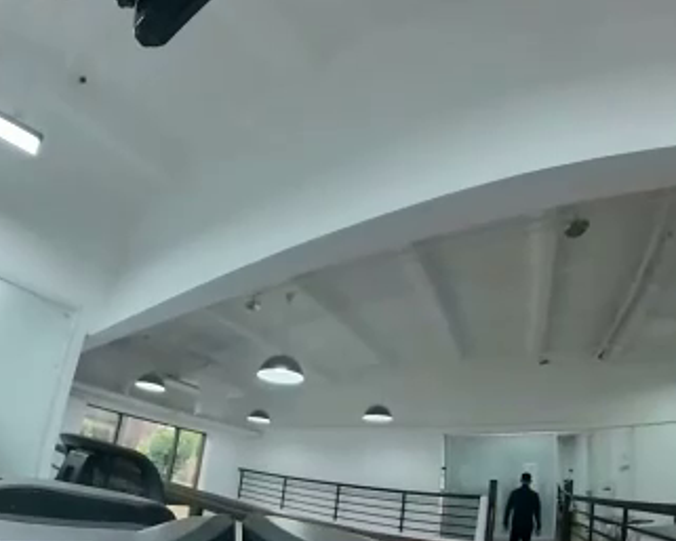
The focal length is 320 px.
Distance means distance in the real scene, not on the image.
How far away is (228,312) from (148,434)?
332.1 cm

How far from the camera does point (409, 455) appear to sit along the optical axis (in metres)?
5.927

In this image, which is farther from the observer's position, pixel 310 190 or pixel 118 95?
pixel 118 95

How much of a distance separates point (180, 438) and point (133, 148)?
587.0cm

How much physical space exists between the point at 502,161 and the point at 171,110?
2.540 m

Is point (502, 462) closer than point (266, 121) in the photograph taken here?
No

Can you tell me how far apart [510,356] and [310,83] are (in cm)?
569.2

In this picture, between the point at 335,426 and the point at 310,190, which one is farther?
the point at 335,426

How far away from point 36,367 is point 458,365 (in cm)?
696.4

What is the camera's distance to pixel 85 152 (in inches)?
100.66

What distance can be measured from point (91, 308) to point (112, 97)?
2062 millimetres

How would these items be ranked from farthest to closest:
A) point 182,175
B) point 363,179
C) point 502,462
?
point 502,462 > point 182,175 > point 363,179

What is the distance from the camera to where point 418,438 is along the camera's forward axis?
19.883ft

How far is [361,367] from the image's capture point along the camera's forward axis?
6.594 metres

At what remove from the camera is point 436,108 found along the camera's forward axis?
162.4cm

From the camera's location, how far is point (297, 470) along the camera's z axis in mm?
6324

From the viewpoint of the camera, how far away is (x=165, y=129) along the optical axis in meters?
2.627

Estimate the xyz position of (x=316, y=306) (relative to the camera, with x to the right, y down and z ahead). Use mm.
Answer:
(-294, 511, 4682)

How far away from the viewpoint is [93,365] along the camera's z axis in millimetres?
4497

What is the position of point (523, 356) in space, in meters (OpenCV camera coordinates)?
(3.577, 1.430, 5.860)

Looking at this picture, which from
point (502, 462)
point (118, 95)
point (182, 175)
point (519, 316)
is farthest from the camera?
point (502, 462)

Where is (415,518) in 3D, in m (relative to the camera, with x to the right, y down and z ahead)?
(1.853, 4.660, 5.190)

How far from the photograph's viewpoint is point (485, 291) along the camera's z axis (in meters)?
4.453
